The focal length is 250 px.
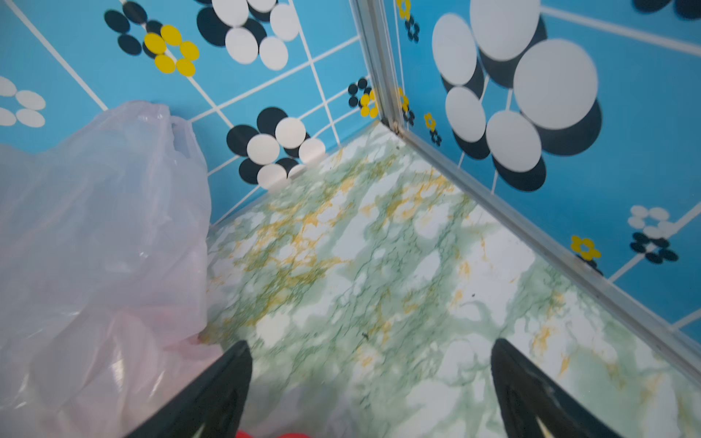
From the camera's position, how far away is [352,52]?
0.420 metres

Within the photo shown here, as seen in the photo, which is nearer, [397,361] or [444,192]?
[397,361]

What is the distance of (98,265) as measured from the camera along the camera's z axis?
0.196m

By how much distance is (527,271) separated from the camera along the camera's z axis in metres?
0.269

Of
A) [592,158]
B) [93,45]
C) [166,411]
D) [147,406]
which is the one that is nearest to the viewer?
[166,411]

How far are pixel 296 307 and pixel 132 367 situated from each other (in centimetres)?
15.7

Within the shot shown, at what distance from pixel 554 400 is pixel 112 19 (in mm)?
476

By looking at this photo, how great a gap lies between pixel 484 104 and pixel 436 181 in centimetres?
11.1

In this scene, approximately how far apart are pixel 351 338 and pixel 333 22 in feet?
1.402

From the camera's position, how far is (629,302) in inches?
10.28

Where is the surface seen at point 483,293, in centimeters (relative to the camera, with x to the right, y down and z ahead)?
(12.4, 8.3, 26.9)

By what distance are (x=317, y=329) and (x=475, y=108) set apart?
33.2 cm

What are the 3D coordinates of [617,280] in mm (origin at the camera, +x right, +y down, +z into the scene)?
(270, 70, 267)

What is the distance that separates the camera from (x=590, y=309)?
236 millimetres

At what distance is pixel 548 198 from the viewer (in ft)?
0.971

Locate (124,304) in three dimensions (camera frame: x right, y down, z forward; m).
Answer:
(-0.205, 0.071, 0.204)

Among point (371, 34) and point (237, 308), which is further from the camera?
point (371, 34)

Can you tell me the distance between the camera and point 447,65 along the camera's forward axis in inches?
12.94

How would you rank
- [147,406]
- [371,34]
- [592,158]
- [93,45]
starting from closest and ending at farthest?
[147,406], [592,158], [93,45], [371,34]

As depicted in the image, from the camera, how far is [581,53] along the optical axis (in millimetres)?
194

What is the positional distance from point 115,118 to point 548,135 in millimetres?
473

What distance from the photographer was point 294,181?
0.456 m
